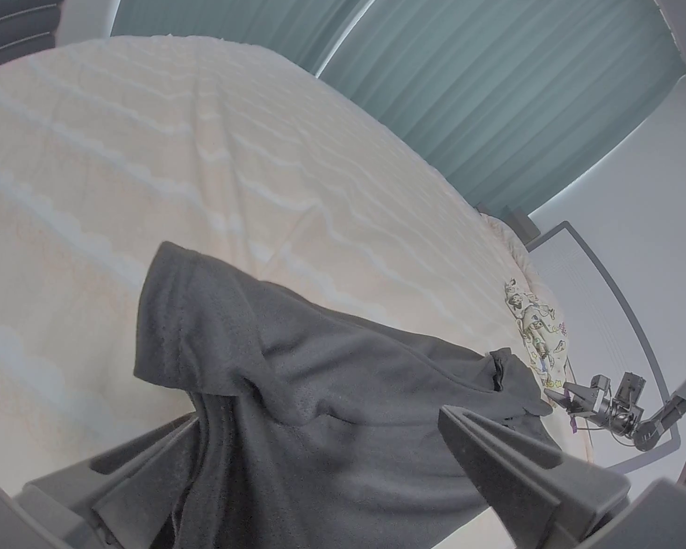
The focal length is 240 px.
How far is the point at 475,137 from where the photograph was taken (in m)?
1.388

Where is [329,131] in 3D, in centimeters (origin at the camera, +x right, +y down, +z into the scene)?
(-2.7, -31.8, 49.7)

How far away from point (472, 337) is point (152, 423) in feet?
1.312

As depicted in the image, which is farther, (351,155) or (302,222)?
(351,155)

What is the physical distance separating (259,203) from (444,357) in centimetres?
24.5

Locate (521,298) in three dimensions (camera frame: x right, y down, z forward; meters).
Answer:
(0.515, 0.060, 0.612)

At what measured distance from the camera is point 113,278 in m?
0.105

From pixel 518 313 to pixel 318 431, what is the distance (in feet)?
2.344

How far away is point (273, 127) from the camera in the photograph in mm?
341

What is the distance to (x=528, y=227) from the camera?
1635 mm

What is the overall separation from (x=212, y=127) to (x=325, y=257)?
0.695 ft

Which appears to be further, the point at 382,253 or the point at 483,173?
the point at 483,173

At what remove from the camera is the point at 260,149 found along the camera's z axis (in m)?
0.280

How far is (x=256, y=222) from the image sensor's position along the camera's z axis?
0.205 meters

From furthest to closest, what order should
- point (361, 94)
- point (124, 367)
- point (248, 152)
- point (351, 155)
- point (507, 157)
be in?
1. point (507, 157)
2. point (361, 94)
3. point (351, 155)
4. point (248, 152)
5. point (124, 367)

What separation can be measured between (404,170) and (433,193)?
145 mm

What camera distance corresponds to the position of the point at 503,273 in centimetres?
83.3

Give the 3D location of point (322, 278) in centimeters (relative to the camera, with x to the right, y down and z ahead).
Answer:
(-1.8, 0.3, 21.8)

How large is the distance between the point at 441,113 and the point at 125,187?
1694 mm

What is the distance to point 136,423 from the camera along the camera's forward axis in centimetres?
7.7

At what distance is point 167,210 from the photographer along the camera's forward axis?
0.152 meters

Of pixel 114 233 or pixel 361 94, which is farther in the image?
pixel 361 94

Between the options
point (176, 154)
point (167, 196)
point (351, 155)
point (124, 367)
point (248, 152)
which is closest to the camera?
point (124, 367)
